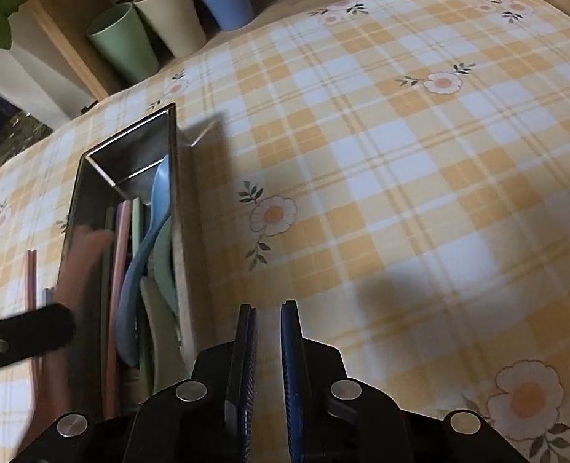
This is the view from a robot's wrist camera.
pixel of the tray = <125, 154>
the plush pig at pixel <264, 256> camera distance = No plush pig visible.
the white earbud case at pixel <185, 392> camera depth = Can't see any white earbud case.
